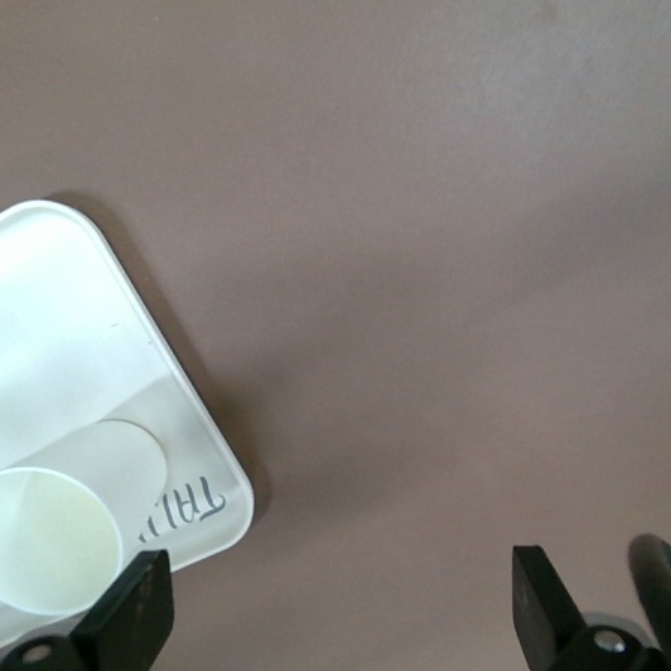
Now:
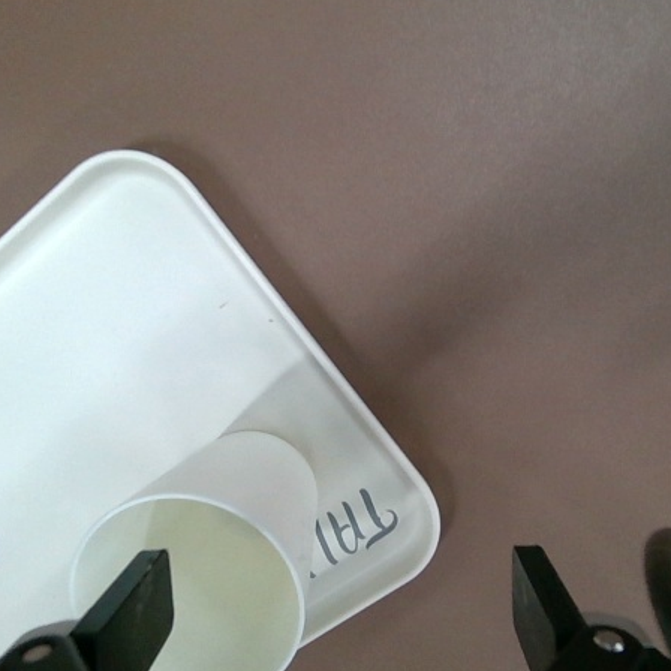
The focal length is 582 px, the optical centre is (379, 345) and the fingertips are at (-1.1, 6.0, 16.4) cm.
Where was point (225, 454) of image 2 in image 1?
[93, 439]
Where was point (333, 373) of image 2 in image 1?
[188, 390]
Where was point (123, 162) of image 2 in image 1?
[46, 210]
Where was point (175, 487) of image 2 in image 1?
[49, 464]
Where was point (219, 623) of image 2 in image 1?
[65, 562]
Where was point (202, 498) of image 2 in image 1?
[67, 476]
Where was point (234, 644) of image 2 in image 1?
[73, 576]
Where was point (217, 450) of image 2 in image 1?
[89, 434]
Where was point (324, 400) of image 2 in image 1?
[182, 406]
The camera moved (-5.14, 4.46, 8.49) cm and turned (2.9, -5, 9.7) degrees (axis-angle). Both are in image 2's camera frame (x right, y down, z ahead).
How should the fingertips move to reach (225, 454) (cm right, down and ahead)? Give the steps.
Match in image 1: (93, 439)
Lens distortion: small
With the camera's turn undone = (93, 439) rotated by (-2.9, 5, -9.7) degrees = (172, 507)
Disparity in x = 172 - 225 = -53 px
Pixels from centre = 172 - 379 = -207 px
Depth = (focal length * move right - pixels from centre * move ahead) / disparity = (582 * (-5.14) - (-207) * 8.49) / (-53) = (-2991.48 - (-1757.43)) / (-53) = -1234.05 / (-53) = 23.3 cm
Right of the camera = (x - centre x) * depth / focal length = (225 - 379) * 23.3 / 582 = -6.2 cm
Down from the camera = (y - centre y) * depth / focal length = (454 - 345) * 23.3 / 582 = 4.4 cm
From the fingertips = (right, down, depth) - fingertips = (-6.2, 4.4, 23.3) - (-1.1, 6.0, 16.4) = (-5.1, -1.6, 6.9) cm
Between the fingers? no
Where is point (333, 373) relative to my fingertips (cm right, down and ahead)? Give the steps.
Match in image 1: (188, 390)
Lens distortion: small
With the camera's turn undone = (188, 390) rotated by (-2.9, 5, -9.7) degrees = (254, 445)
Disparity in x = 254 - 333 = -79 px
Pixels from centre = 254 - 379 = -125 px
Depth = (focal length * move right - pixels from centre * move ahead) / disparity = (582 * (-5.14) - (-125) * 8.49) / (-79) = (-2991.48 - (-1061.25)) / (-79) = -1930.23 / (-79) = 24.4 cm
Right of the camera = (x - centre x) * depth / focal length = (333 - 379) * 24.4 / 582 = -1.9 cm
Down from the camera = (y - centre y) * depth / focal length = (373 - 345) * 24.4 / 582 = 1.2 cm
From the fingertips = (right, down, depth) - fingertips = (-1.9, 1.2, 24.4) - (-1.1, 6.0, 16.4) = (-0.8, -4.8, 8.0) cm
Between the fingers? no
